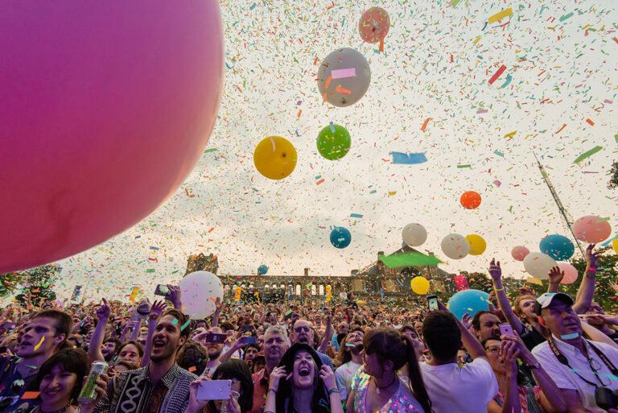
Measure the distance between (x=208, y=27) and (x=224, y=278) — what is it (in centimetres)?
3994

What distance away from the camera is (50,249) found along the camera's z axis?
4.49 feet

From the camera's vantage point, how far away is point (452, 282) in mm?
56281

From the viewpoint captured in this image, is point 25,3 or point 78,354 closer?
point 25,3

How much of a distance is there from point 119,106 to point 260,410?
3258mm

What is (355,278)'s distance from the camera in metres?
59.6

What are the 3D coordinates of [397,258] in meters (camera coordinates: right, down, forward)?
(7.45, 4.32, 25.02)

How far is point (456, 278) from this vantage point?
12.5m

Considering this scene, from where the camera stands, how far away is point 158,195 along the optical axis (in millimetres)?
1555

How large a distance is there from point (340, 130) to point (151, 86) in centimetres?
496

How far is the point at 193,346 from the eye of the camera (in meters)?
3.94

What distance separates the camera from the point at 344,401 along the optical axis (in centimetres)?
405

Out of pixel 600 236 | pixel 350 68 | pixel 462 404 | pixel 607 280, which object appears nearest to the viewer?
pixel 462 404

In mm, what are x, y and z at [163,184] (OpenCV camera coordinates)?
(-733, -110, 1505)

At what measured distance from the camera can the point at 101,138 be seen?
3.72 ft

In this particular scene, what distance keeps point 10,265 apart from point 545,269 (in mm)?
10195

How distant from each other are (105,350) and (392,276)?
58.5 meters

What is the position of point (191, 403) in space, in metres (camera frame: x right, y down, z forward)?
(-0.91, 1.52, 2.31)

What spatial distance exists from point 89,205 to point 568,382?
3921 millimetres

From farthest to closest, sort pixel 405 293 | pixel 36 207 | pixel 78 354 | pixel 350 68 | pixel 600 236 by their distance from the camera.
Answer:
pixel 405 293
pixel 600 236
pixel 350 68
pixel 78 354
pixel 36 207

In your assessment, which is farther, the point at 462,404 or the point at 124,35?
the point at 462,404

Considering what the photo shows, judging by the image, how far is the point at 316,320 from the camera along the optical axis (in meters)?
10.5

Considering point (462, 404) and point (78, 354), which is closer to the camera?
point (462, 404)
